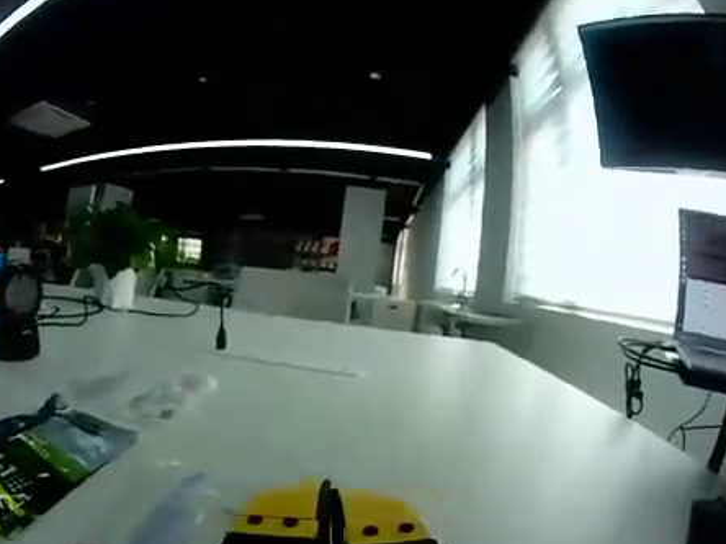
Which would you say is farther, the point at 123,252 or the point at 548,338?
the point at 548,338

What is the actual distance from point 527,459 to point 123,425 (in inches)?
15.19

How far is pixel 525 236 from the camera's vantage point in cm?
200.5

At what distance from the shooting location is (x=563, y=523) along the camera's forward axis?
171 millimetres

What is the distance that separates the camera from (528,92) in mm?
1947

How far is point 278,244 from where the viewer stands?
4953 millimetres

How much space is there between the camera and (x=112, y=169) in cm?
420.7

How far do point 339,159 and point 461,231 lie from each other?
7.195 ft

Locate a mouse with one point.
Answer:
(718, 535)

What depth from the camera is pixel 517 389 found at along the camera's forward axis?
1.733 feet

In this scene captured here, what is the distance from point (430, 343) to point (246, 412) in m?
0.645

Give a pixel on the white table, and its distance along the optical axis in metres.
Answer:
[489, 436], 0.330 metres

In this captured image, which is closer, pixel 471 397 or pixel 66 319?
pixel 471 397

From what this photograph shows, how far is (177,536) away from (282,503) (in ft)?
0.406

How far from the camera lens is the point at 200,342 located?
1.967 feet

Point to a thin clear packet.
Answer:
[165,535]

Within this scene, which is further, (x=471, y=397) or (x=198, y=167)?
(x=198, y=167)

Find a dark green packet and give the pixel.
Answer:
(31,453)

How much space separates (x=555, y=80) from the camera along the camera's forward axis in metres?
1.583

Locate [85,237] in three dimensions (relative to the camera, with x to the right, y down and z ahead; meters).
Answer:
(-0.751, -0.123, 0.724)

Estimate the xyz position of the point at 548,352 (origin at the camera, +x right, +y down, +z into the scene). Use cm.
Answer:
(89.6, 35.7, 146.2)
